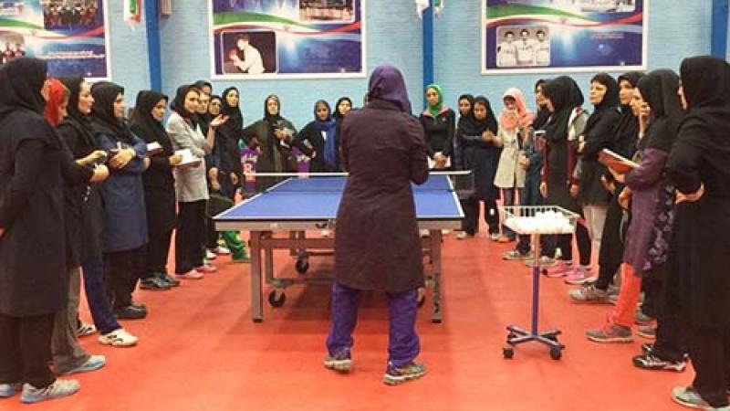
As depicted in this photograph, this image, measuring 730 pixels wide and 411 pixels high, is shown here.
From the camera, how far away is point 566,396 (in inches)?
148

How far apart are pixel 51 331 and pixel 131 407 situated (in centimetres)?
55

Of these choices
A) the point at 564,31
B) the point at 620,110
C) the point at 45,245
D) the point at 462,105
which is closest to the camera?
the point at 45,245

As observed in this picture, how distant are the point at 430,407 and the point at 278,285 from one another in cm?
213

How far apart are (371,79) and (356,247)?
0.88 m

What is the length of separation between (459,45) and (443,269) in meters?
5.61

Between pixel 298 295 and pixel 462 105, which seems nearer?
pixel 298 295

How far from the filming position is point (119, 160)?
4.72 m

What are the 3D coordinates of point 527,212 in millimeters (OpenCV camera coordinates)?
(1417, 60, 6531)

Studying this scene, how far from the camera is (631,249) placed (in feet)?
13.9

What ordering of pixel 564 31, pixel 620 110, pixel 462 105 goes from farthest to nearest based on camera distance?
pixel 564 31 > pixel 462 105 > pixel 620 110

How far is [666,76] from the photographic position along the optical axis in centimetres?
407

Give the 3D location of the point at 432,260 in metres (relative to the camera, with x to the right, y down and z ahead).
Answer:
(0.46, 0.37, 5.05)

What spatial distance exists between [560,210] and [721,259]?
1498 mm

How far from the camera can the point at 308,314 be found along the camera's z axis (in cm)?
536

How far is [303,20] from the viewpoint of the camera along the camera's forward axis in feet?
37.9

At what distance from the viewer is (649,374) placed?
13.2ft

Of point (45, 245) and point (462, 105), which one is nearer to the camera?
point (45, 245)

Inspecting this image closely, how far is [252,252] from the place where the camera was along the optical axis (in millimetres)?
5027

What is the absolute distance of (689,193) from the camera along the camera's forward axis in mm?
3250

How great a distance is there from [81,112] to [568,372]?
3172 millimetres

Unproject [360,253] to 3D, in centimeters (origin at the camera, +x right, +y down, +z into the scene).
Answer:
(-2, 25, 391)

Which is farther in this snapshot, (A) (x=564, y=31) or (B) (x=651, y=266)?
(A) (x=564, y=31)
